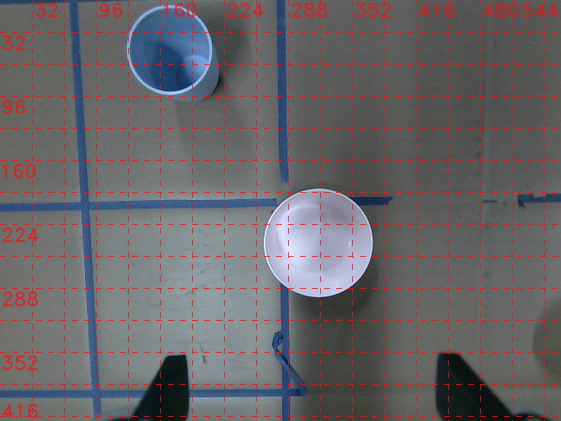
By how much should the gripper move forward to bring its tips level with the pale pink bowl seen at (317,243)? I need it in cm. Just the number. 32.4
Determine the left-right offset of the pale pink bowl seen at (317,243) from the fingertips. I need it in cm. right by 2.9
